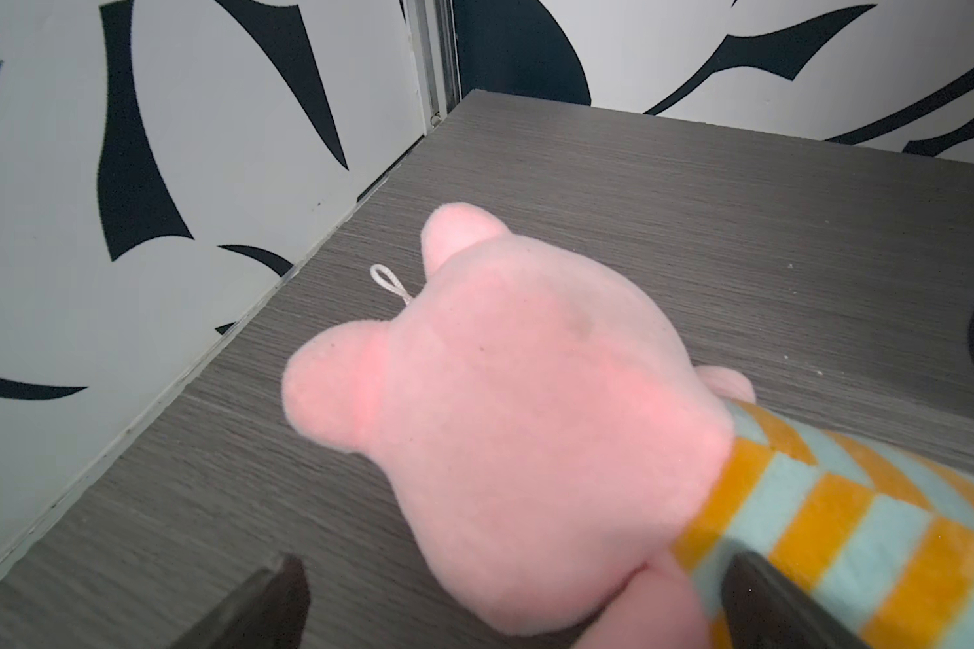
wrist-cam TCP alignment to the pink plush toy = 0.02m to the right, then 0.02m up
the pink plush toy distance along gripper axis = 0.01m
